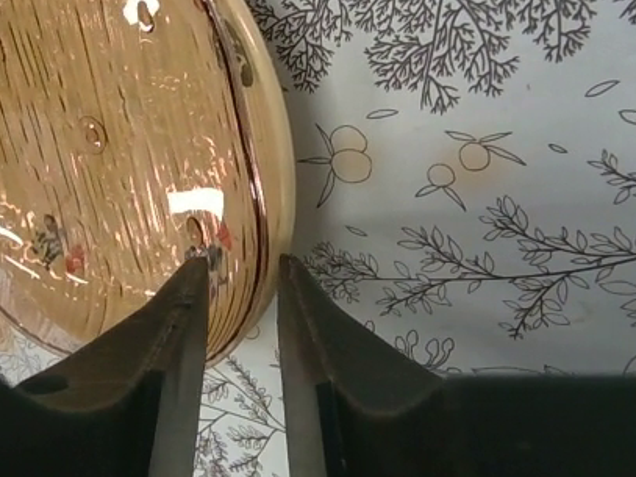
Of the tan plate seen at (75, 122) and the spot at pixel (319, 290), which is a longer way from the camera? the tan plate seen at (75, 122)
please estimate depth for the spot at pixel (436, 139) approximately 14.1 cm
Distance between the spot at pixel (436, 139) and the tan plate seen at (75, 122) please approximately 11.3 cm
